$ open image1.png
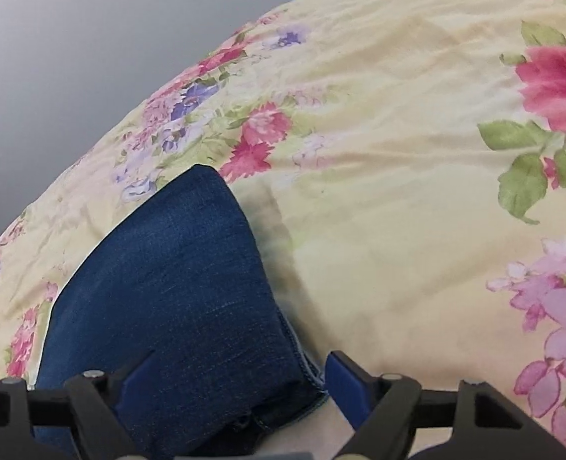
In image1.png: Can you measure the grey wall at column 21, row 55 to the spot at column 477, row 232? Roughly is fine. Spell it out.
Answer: Ninety inches
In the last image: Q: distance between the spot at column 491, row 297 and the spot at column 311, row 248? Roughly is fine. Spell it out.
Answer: Five inches
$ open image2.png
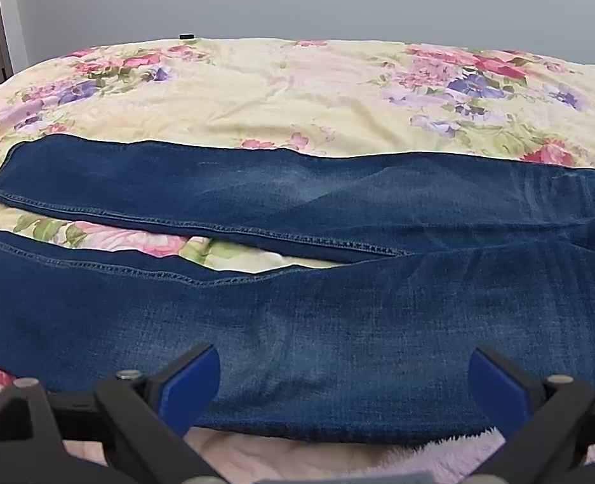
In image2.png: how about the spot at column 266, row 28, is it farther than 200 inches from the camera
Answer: No
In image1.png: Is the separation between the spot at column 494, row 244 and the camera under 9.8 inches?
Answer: Yes
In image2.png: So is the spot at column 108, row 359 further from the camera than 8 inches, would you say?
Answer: Yes
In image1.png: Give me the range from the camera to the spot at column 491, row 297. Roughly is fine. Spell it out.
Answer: Six inches
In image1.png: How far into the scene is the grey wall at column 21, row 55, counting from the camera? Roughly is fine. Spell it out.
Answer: Sixty-one inches
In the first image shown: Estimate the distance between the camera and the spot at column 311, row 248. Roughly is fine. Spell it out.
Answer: Ten inches
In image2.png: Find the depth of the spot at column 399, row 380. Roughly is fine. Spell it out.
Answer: Fourteen inches
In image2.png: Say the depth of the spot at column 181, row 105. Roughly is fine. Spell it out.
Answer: Thirty-two inches
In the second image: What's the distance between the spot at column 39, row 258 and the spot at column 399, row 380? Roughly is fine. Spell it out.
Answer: Sixteen inches
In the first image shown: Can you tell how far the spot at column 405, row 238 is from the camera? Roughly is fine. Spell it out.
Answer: Eight inches
